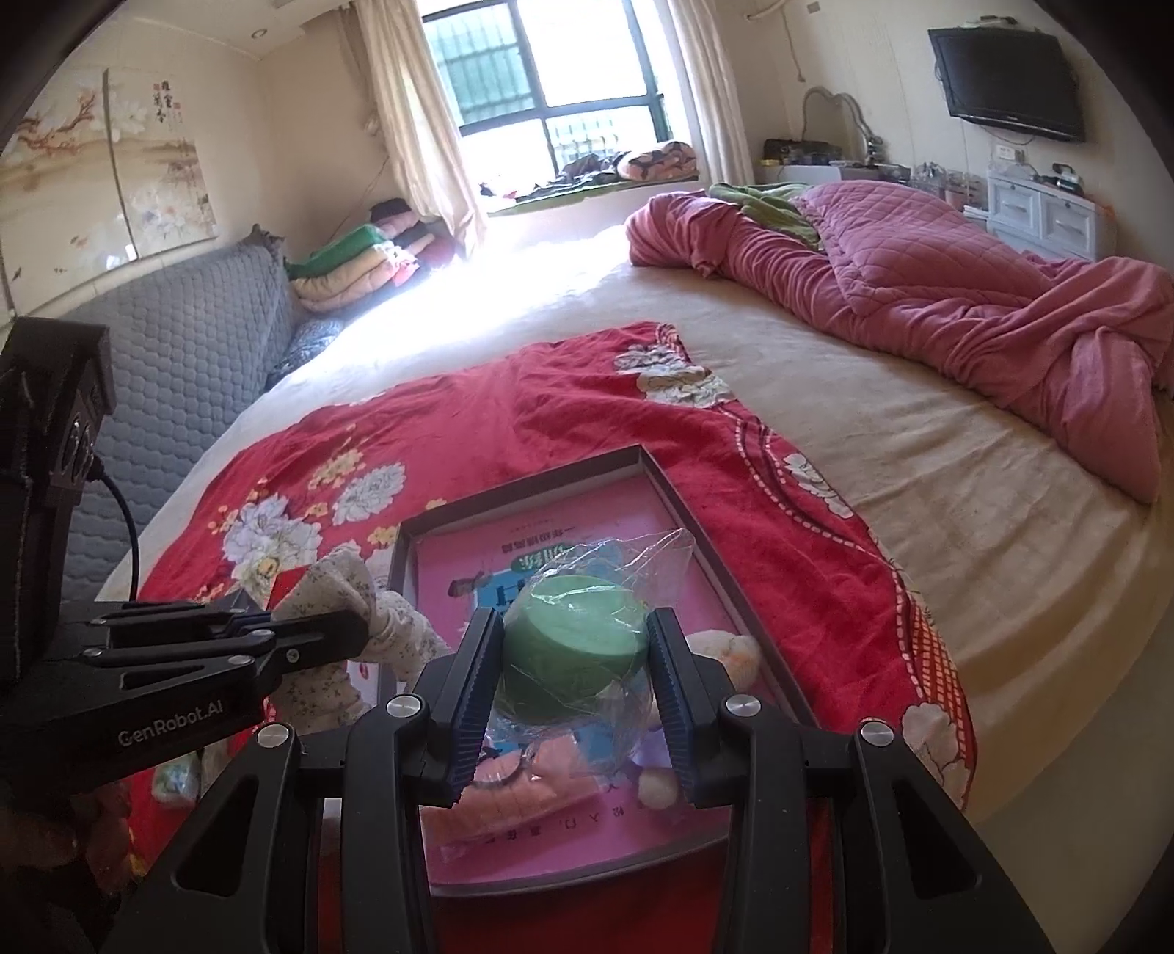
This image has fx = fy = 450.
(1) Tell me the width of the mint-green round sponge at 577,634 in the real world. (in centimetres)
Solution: ~3.6 cm
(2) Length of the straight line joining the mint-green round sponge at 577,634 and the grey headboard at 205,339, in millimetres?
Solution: ~1525 mm
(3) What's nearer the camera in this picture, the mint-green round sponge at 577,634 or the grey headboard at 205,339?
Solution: the mint-green round sponge
